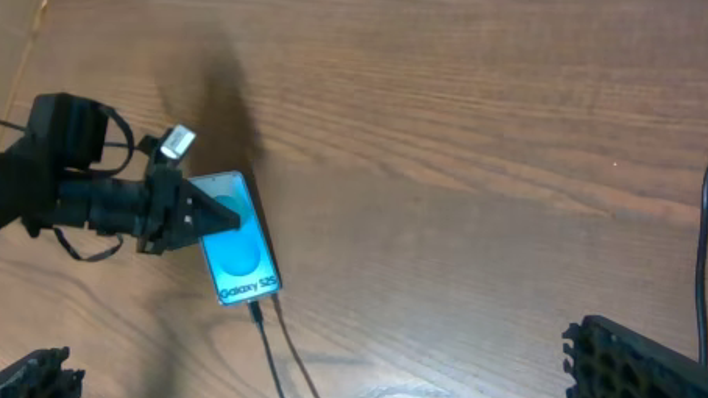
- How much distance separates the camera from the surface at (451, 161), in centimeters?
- 49.8 centimeters
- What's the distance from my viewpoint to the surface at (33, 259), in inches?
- 29.4 inches
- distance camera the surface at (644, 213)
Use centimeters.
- 42.5 centimeters
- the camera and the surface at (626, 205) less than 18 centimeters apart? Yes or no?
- no
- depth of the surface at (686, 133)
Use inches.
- 16.7 inches
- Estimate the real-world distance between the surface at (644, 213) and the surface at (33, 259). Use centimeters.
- 80.6 centimeters
